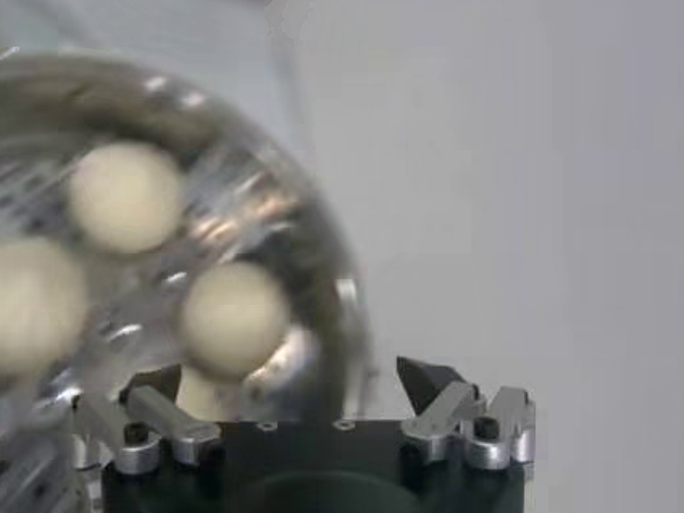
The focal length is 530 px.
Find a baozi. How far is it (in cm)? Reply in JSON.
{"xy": [16, 302], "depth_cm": 26.1}
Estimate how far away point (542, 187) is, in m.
0.47
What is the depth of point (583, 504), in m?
0.41
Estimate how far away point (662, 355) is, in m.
0.38
